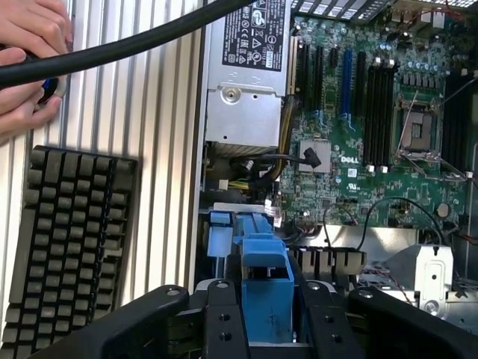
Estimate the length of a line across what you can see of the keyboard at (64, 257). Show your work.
Real span ≈ 12.0 cm
Edge pixels: (16, 250), (119, 266)
Span in the image = sqrt((119 - 16)^2 + (266 - 250)^2) = 104 px
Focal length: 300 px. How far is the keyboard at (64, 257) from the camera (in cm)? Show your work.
Distance = focal length * real span / span in the image = 300 * 12.0 / 104 = 34.6 cm
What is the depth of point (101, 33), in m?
0.385
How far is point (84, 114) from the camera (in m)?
0.384
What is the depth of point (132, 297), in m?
0.396
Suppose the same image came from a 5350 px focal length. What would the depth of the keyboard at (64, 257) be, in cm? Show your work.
Distance = focal length * real span / span in the image = 5350 * 12.0 / 104 = 617.3 cm
